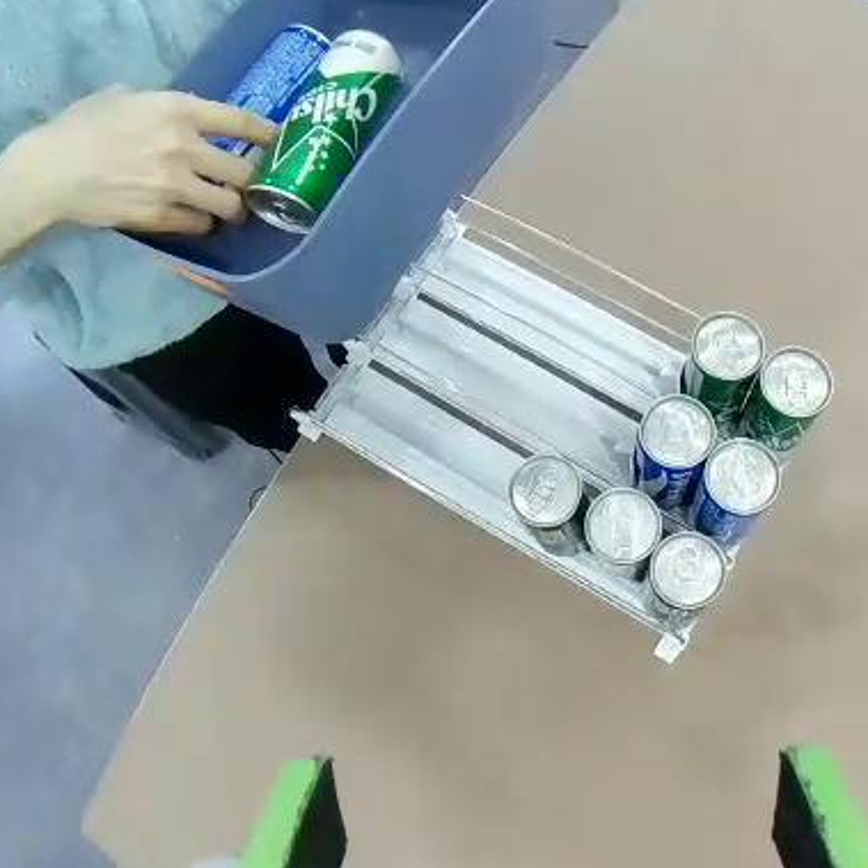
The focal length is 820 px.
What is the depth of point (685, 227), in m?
0.73
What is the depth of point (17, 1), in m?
0.36
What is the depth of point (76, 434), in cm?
167.4
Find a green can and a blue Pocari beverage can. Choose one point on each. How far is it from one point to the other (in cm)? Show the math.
Green can: at (330, 124), depth ≈ 44.4 cm
Blue Pocari beverage can: at (676, 434), depth ≈ 54.4 cm
Offset across the image ≈ 28.0 cm
Depth offset = 54.4 − 44.4 = 10.0 cm
Distance = √(offset across the image² + depth offset²) = √(28.0² + 10.0²) = 29.7 cm
